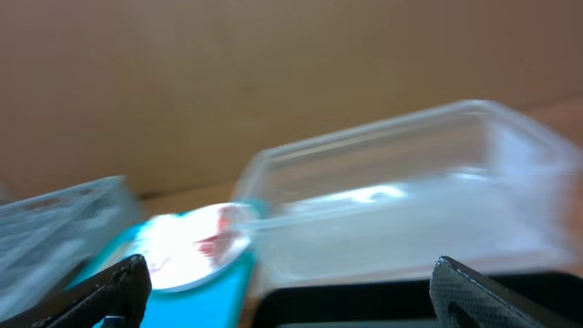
Need depth of pixel (204, 226) from the camera.
0.491 m

pixel (392, 189) further from lens than pixel (458, 69)
(Y/N)
N

Camera-to-pixel (246, 102) range?
0.598 m

